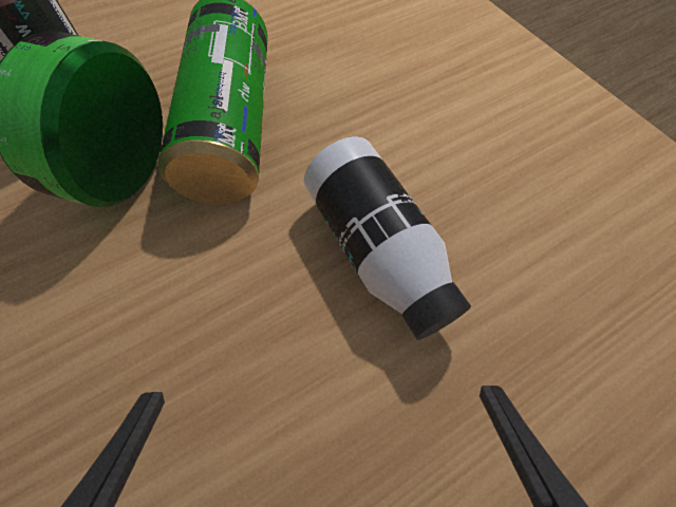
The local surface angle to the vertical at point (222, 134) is 63 degrees.
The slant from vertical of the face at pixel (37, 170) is 15 degrees.
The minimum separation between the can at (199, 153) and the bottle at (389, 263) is 2.6 cm.
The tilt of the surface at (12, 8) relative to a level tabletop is 90 degrees.
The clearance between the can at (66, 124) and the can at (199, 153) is 0.8 cm.
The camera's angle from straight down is 27 degrees.
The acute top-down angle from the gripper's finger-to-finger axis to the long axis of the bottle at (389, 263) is 63 degrees.
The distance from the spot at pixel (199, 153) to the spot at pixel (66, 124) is 5.7 cm.
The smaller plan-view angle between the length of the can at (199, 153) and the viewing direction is 4 degrees.
